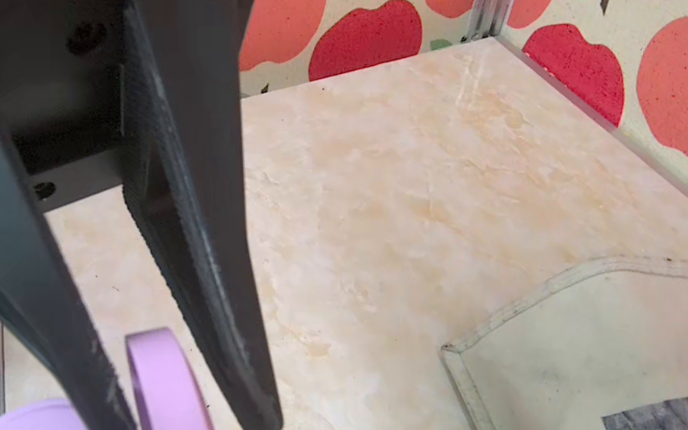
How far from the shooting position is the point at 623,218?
2.061 ft

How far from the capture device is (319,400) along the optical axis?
445mm

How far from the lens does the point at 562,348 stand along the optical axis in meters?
0.414

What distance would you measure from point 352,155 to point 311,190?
0.250 ft

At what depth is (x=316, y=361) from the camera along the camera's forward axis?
1.541 feet

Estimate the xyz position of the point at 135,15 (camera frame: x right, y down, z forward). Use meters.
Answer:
(-0.037, -0.033, 0.093)

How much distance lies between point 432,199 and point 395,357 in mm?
198

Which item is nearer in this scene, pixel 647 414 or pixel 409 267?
pixel 647 414

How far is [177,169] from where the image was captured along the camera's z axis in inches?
3.86

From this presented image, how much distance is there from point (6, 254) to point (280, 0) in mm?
707

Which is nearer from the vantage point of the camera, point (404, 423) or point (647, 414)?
point (647, 414)

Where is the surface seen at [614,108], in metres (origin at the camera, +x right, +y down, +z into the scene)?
(0.324, -0.119, 0.773)

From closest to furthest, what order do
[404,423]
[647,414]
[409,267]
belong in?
[647,414] → [404,423] → [409,267]

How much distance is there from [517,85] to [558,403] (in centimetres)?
48.0

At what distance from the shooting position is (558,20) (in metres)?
0.818

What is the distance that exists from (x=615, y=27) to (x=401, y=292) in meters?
0.440

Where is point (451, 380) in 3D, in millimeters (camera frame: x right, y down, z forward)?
(85, 131, 474)

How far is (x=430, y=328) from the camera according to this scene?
508mm

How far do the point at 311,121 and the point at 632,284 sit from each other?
40.2cm

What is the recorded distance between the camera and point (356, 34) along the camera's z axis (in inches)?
32.74

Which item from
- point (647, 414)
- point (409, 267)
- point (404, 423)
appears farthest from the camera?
point (409, 267)

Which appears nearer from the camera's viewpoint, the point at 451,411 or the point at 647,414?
the point at 647,414

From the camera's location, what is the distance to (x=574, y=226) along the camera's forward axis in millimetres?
614
